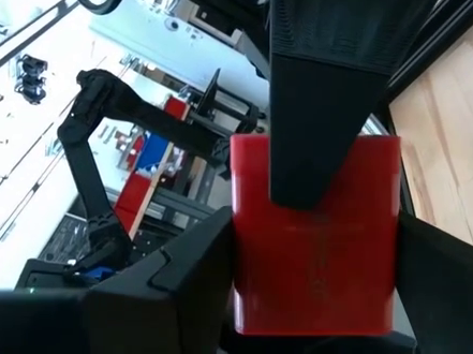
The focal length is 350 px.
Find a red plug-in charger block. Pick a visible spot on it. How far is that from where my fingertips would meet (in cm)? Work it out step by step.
Where the fingertips would meet: at (313, 221), depth ≈ 10.9 cm
Red plug-in charger block: at (315, 255), depth ≈ 9.2 cm
Forward = object depth - fingertip depth = 9.2 - 10.9 = -1.7 cm
Right of the fingertips ≈ -0.1 cm
Down from the fingertips ≈ 0.6 cm
Straight-line distance = √(forward² + right² + down²) = √((-1.7)² + (-0.1)² + 0.6²) = 1.8 cm
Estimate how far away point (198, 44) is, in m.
3.885
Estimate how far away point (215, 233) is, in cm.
8.4
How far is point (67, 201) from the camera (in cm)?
441.3
